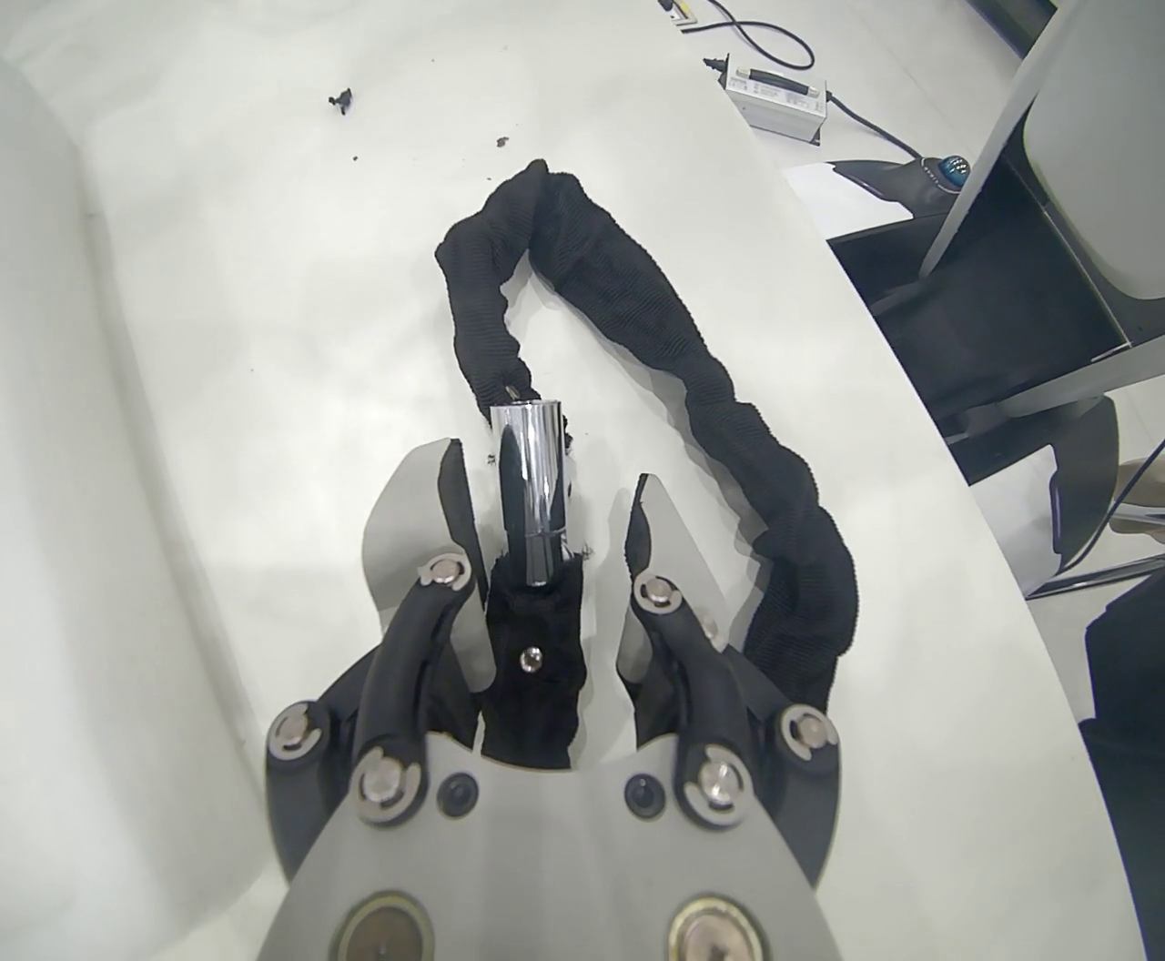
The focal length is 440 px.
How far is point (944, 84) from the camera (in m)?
1.093
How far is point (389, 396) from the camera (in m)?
0.150
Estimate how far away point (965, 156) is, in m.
1.019
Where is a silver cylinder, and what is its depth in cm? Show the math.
Position in the image: (528, 431)
Edges: (524, 402), (546, 583)
Apparent size = √((546 - 524)² + (583 - 402)²) = 182 px
Actual size ≈ 4.6 cm
Depth = focal length × actual size / apparent size = 440 × 4.6 / 182 = 11.1 cm
